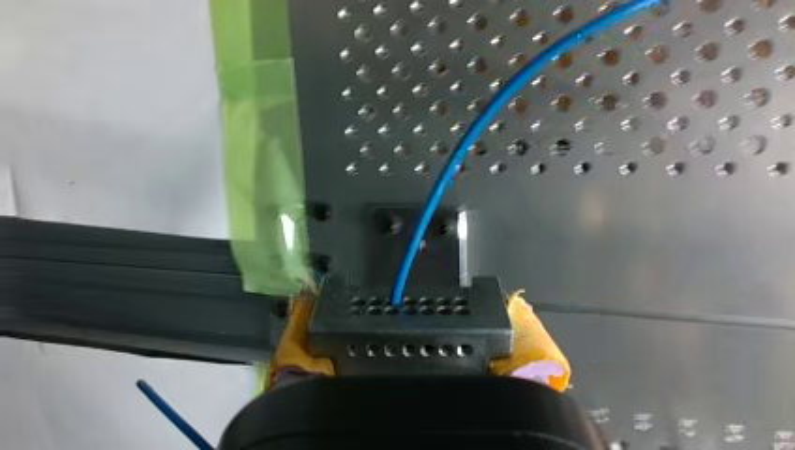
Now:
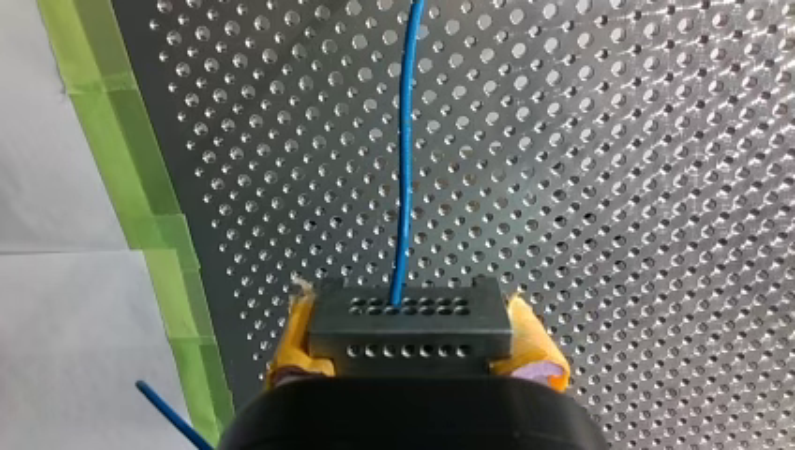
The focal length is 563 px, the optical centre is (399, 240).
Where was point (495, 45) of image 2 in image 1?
out of view
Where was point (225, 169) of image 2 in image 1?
out of view
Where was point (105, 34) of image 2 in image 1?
out of view
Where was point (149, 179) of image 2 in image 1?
out of view
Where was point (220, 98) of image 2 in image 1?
out of view
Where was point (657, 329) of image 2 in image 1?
out of view
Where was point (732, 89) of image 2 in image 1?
out of view
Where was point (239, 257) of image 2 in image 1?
out of view
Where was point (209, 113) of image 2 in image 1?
out of view
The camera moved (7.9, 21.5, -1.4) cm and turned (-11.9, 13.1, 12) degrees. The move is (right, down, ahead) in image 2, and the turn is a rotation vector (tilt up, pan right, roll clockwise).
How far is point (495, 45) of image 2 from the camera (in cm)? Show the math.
Same point in image 1: out of view, so can't triangulate
Estimated depth ≈ 35.7 cm
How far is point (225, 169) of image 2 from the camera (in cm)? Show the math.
Same point in image 1: out of view, so can't triangulate
Estimated depth ≈ 40.6 cm
